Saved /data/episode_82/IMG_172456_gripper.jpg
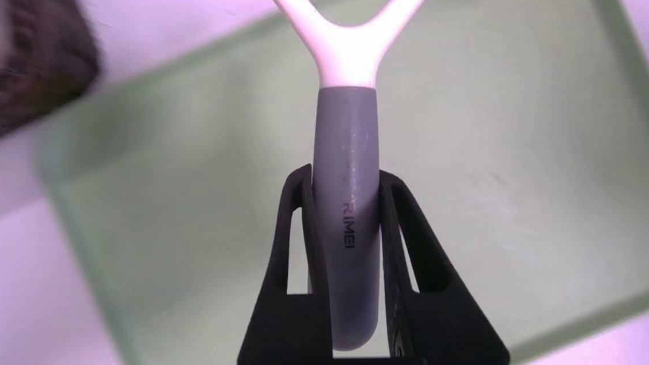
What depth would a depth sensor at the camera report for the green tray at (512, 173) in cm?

About 24.4 cm from the camera.

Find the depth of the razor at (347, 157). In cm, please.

11.1 cm or so.

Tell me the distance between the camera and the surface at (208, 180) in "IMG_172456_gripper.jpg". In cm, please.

About 24.5 cm from the camera.

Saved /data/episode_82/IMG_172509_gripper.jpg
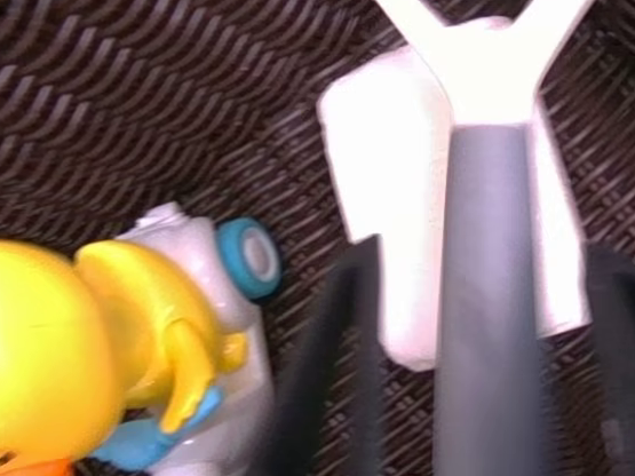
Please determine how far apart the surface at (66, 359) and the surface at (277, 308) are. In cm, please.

Approximately 9.5 cm.

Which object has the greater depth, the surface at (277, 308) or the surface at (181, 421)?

The more distant is the surface at (277, 308).

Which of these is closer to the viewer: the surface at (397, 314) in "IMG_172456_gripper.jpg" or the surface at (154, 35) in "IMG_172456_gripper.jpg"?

The surface at (397, 314) in "IMG_172456_gripper.jpg".

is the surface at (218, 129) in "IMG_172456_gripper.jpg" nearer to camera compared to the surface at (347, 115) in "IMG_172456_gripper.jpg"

No

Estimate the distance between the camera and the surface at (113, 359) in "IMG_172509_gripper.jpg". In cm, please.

17.1 cm or so.

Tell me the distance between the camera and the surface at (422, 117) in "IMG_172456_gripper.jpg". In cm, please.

Estimated at 24.5 cm.

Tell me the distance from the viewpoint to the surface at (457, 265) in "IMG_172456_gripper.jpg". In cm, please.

Roughly 24.2 cm.

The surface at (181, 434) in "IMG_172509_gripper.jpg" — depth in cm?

Approximately 20.0 cm.

